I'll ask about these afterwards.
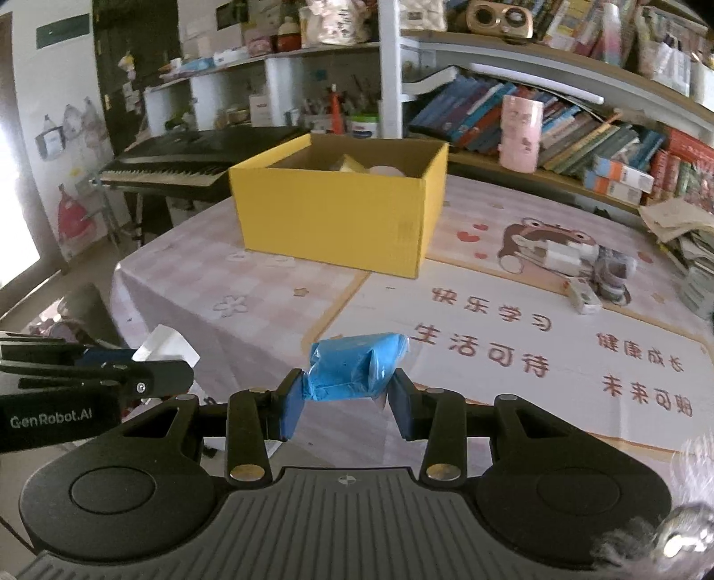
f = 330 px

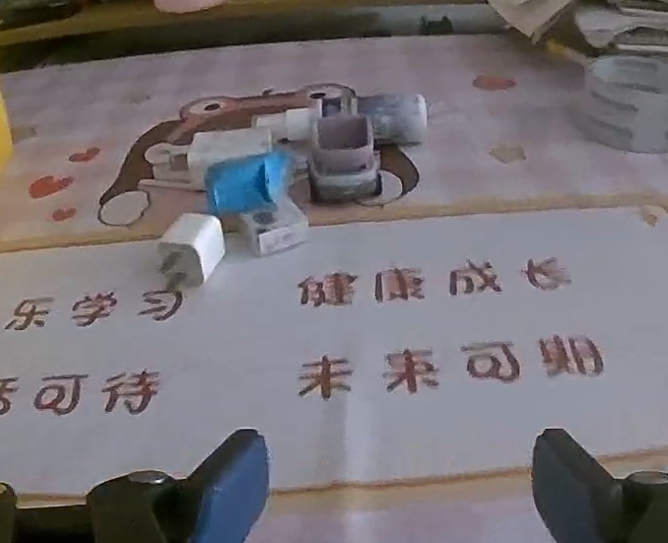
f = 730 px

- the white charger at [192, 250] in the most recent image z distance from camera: 36.5 cm.
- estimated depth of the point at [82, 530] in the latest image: 8.6 cm.
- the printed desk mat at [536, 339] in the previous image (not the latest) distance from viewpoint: 28.6 cm.
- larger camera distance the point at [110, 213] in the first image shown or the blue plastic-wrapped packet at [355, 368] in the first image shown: The point at [110, 213] in the first image shown.
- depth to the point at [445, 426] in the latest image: 28.7 cm.
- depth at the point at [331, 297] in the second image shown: 36.3 cm.
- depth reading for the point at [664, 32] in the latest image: 52.4 cm.
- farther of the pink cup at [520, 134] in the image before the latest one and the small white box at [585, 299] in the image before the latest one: The pink cup.
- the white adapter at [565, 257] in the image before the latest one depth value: 35.8 cm.
